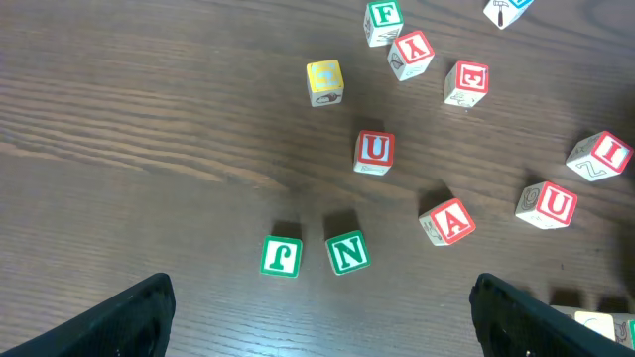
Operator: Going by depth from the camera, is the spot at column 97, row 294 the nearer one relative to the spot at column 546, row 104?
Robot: yes
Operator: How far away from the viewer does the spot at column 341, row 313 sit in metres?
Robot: 0.275 meters
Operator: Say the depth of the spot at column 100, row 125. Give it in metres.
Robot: 0.311 meters
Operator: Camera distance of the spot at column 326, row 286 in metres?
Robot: 0.280 meters
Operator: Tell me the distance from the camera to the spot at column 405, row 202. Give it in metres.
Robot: 0.299 meters
